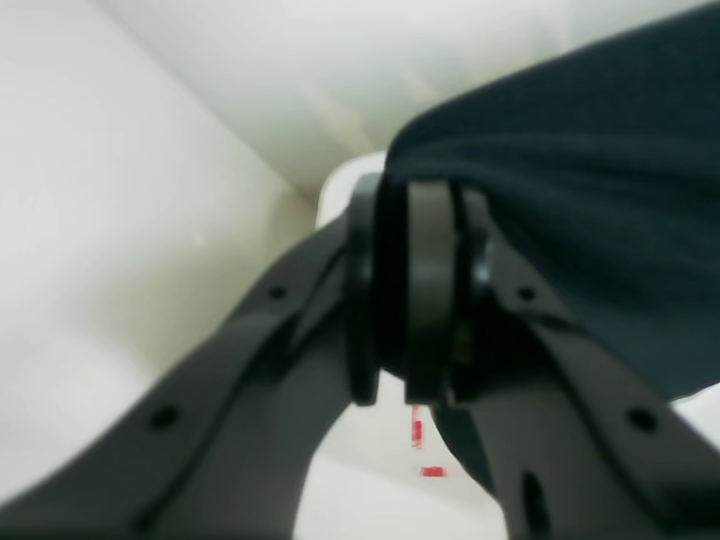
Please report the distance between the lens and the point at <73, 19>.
54.9 cm.
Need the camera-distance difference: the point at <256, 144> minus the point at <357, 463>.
21.0 cm.
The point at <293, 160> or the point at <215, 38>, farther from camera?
The point at <293, 160>.
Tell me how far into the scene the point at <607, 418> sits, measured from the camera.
6.0 cm.
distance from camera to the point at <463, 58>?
56.9 cm.
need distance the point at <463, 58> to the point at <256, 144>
30.1 cm.
